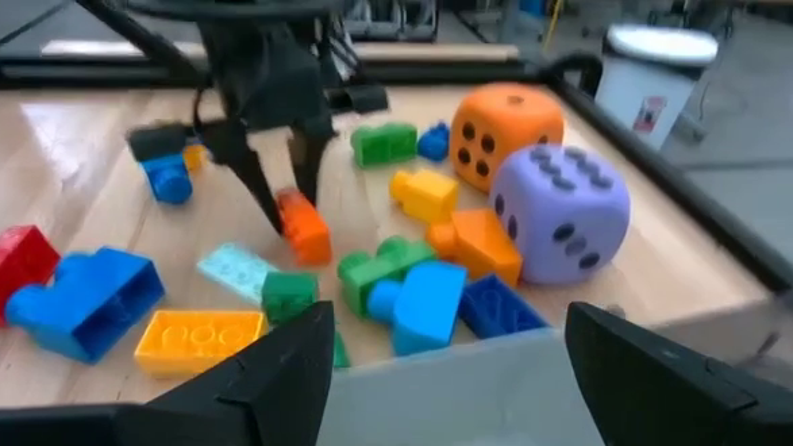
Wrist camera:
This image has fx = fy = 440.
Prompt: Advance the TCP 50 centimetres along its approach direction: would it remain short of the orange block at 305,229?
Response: no

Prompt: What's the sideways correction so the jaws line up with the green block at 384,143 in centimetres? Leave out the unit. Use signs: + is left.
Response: 3.8

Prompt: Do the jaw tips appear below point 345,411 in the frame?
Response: no

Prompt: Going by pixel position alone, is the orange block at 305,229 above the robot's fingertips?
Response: yes

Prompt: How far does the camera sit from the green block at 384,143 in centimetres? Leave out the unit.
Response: 43.8

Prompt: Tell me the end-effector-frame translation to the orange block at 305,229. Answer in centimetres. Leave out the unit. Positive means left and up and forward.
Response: [8.6, -4.3, 20.1]

